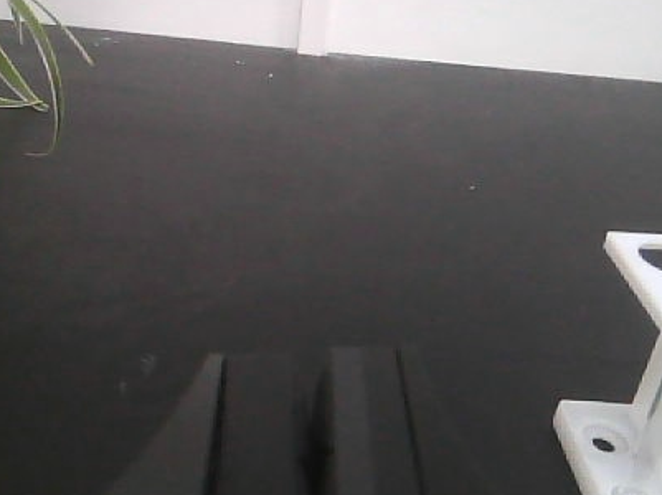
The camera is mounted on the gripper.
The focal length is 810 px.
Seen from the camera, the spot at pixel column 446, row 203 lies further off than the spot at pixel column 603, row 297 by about 75 millimeters.
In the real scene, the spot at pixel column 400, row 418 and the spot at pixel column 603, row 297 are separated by 387 millimeters, point to point.
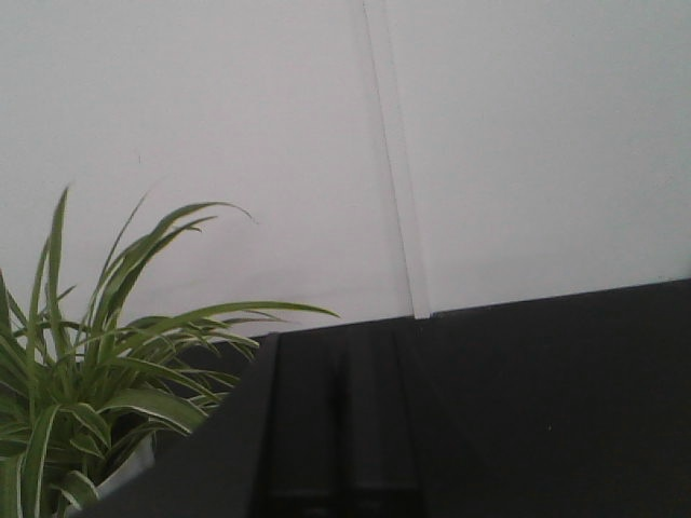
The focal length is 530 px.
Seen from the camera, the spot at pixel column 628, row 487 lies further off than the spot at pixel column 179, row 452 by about 422 millimeters.
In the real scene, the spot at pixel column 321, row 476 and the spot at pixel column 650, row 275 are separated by 875 millimeters, point to point.
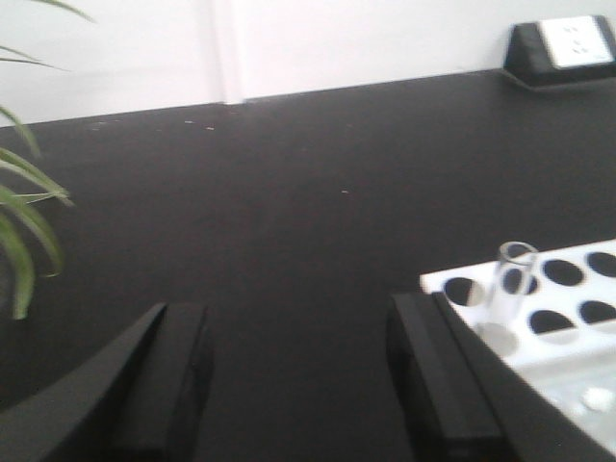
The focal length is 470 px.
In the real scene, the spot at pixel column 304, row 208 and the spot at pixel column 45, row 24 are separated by 439 millimeters, point to point.
